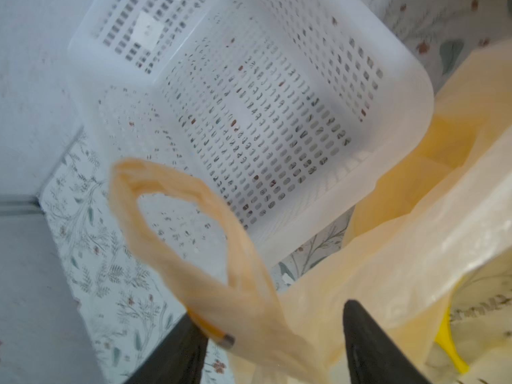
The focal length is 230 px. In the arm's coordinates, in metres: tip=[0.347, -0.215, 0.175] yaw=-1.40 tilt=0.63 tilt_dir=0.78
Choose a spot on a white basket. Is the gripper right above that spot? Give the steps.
White basket: pixel (254, 89)
Spot straight below the gripper: (339, 238)
Error right in the picture ≈ -0.104 m
Error up in the picture ≈ 0.170 m
Picture right, in the arm's axes = (cos(yaw), sin(yaw)) = (cos(-1.40), sin(-1.40)) = (0.170, -0.985)
Picture up, in the arm's axes = (-sin(yaw), cos(yaw)) = (0.985, 0.170)
Move = error right × picture right + error up × picture up = -0.104 × (0.170, -0.985) + 0.170 × (0.985, 0.170) = (0.150, 0.131) m
New position = tip + move = (0.347, -0.215) + (0.150, 0.131) = (0.497, -0.084) m
Distance to move = √(0.150² + 0.131²) = 0.199 m
Lined up (within 0.02 m)? 0.199 ≥ 0.02, so no
